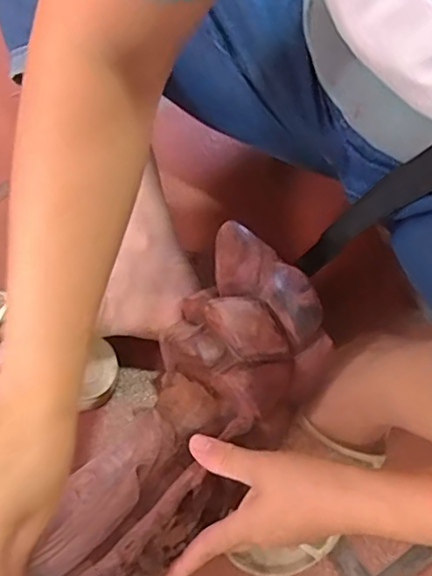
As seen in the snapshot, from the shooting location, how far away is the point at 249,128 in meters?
0.529

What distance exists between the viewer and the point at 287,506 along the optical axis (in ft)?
1.199

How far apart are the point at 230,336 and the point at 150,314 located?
8.4 centimetres

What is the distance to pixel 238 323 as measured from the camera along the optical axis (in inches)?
16.22

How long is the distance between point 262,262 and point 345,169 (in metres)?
0.098

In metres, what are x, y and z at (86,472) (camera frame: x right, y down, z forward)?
(-0.097, 0.137, 0.407)

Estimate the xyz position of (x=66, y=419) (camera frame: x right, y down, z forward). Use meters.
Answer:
(-0.090, 0.079, 0.329)

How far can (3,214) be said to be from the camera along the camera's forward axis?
22.80 inches

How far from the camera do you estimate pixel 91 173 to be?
30.9 centimetres

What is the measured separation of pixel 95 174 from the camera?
311 millimetres

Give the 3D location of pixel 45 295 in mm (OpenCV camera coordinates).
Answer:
(-99, 5, 318)

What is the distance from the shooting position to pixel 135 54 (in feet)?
0.960

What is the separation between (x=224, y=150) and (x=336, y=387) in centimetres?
29.5

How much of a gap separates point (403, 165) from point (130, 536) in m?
0.294

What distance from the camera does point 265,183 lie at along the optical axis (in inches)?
25.58

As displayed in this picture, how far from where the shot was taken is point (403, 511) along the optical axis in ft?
1.118
